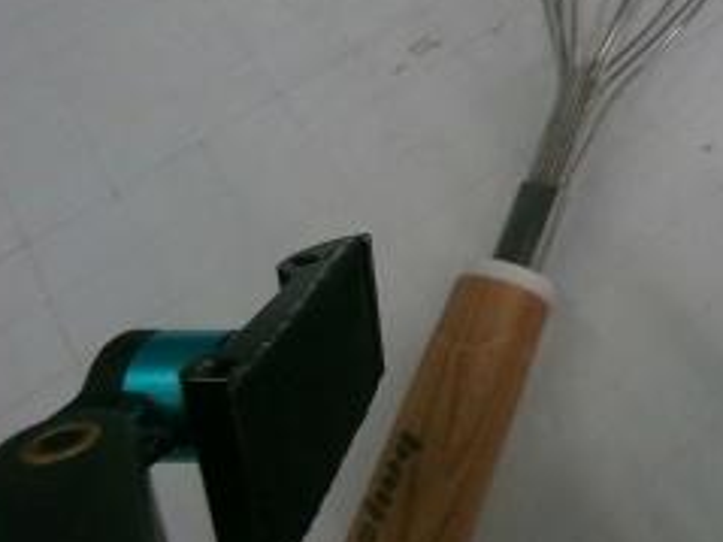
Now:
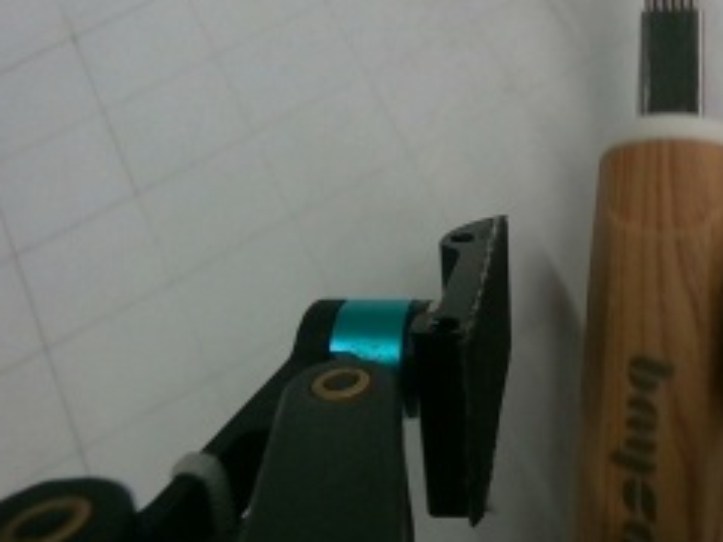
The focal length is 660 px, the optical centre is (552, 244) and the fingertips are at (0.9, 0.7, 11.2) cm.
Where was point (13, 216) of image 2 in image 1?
out of view
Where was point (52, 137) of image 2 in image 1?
[7, 328]
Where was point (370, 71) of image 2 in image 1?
[268, 240]
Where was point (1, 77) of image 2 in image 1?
out of view
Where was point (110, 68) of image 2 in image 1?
[56, 265]
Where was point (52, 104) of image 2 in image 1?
[7, 301]
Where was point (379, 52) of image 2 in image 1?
[274, 225]
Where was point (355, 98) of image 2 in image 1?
[258, 262]
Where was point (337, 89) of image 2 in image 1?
[241, 258]
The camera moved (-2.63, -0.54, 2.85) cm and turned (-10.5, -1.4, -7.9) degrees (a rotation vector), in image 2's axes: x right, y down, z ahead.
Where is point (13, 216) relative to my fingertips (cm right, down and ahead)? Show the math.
In image 1: out of view, so can't triangulate
Depth ≈ 12.0 cm
Right of the camera = (x - centre x) · depth / focal length = (13 - 552) · 12.0 / 660 = -9.8 cm
Down from the camera = (y - centre y) · depth / focal length = (216 - 244) · 12.0 / 660 = -0.5 cm
From the fingertips = (right, down, depth) - fingertips = (-9.8, -0.5, 12.0) - (0.9, 0.7, 11.2) = (-10.7, -1.2, 0.8) cm
Is that point where the fingertips would close? no
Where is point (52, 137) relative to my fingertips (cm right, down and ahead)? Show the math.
In image 1: (7, 328)
Lens distortion: small, but the point shifts too little to triangulate reliably
Depth ≈ 12.4 cm
Right of the camera = (x - centre x) · depth / focal length = (52 - 552) · 12.4 / 660 = -9.4 cm
Down from the camera = (y - centre y) · depth / focal length = (137 - 244) · 12.4 / 660 = -2.0 cm
From the fingertips = (right, down, depth) - fingertips = (-9.4, -2.0, 12.4) - (0.9, 0.7, 11.2) = (-10.3, -2.7, 1.2) cm
Is that point where the fingertips would close? no
